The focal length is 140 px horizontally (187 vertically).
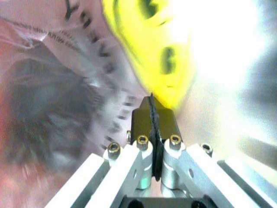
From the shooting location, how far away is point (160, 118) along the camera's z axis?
11.6 cm

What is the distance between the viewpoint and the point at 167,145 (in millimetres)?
92

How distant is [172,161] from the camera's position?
88 millimetres
